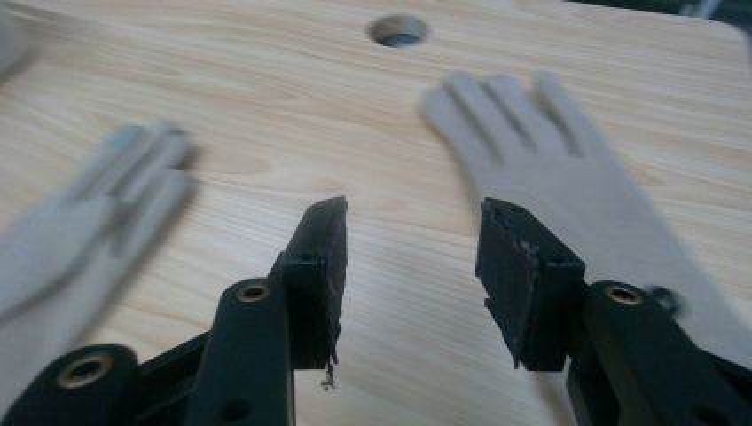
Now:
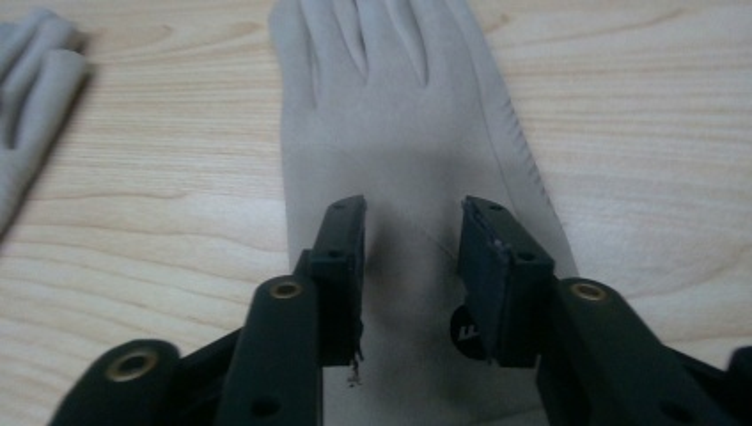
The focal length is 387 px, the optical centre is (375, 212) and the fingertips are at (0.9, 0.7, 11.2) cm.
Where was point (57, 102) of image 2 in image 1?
[162, 217]
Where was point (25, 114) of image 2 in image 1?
[135, 226]
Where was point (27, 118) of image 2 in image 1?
[136, 230]
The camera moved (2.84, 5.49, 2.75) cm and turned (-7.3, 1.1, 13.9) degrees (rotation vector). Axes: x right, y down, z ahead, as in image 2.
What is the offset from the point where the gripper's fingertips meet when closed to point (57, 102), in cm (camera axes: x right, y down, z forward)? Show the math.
In image 1: (162, 217)
Lens distortion: small
Corrected for the turn = (162, 217) rotated by (7.3, -1.1, -13.9) degrees = (154, 220)
Disparity in y = 220 - 102 = 118 px
Pixels from centre = 220 - 212 = 8 px
Depth = (focal length * move down - pixels from centre * move ahead) / disparity = (387 * 5.49 - 8 * 2.75) / 118 = (2124.63 - 22) / 118 = 2102.63 / 118 = 17.8 cm
Right of the camera ~ -14.8 cm
Down from the camera ~ -5.1 cm
From the fingertips = (right, down, depth) - fingertips = (-14.8, -5.1, 17.8) - (0.9, 0.7, 11.2) = (-15.7, -5.8, 6.6) cm
Between the fingers? no
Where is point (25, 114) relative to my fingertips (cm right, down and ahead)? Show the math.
In image 1: (135, 226)
Lens distortion: small
Corrected for the turn = (135, 226) rotated by (7.3, -1.1, -13.9) degrees = (131, 236)
Disparity in y = 236 - 114 = 122 px
Pixels from centre = 236 - 212 = 24 px
Depth = (focal length * move down - pixels from centre * move ahead) / disparity = (387 * 5.49 - 24 * 2.75) / 122 = (2124.63 - 66) / 122 = 2058.63 / 122 = 16.9 cm
Right of the camera = (x - centre x) * depth / focal length = (25 - 375) * 16.9 / 387 = -15.3 cm
Down from the camera = (y - centre y) * depth / focal length = (114 - 212) * 16.9 / 387 = -4.3 cm
From the fingertips = (right, down, depth) - fingertips = (-15.3, -4.3, 16.9) - (0.9, 0.7, 11.2) = (-16.2, -5.0, 5.7) cm
Between the fingers? no
